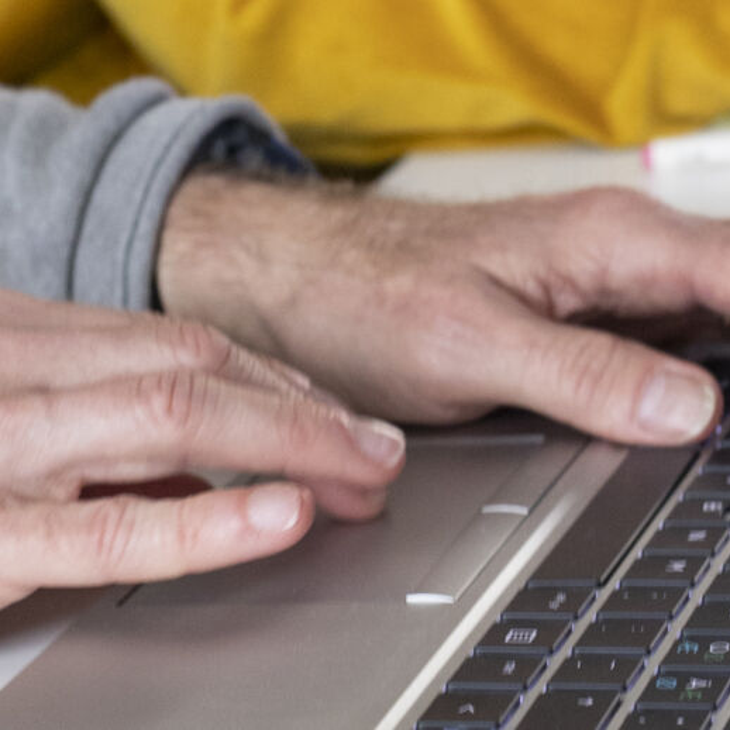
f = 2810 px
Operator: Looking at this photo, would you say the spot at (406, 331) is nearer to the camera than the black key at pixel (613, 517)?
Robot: Nope.
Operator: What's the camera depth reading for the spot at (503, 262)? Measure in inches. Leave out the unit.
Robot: 45.9
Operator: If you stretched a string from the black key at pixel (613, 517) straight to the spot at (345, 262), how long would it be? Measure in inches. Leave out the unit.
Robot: 10.0
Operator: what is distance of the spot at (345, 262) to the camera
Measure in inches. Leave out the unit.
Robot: 47.1
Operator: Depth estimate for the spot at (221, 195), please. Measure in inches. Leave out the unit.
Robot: 50.2
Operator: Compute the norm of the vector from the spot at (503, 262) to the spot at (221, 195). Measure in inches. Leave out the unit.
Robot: 6.7
